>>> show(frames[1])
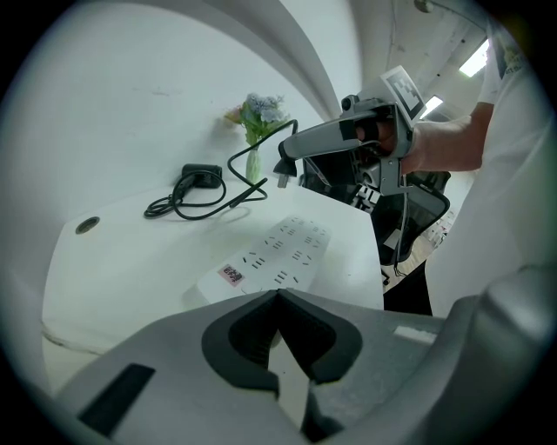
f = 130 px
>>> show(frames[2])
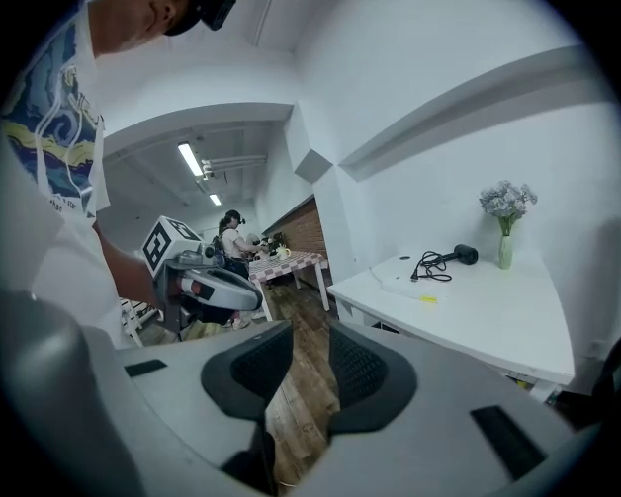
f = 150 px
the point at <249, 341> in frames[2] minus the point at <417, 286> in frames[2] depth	-38.2 centimetres
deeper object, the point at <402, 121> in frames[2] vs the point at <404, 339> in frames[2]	The point at <402, 121> in frames[2]
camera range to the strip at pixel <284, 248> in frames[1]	17.5 centimetres
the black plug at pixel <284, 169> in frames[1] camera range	13.9 centimetres
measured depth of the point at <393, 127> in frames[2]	61.7 centimetres
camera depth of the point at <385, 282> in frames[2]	54.9 centimetres
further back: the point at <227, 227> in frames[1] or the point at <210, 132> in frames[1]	The point at <210, 132> in frames[1]
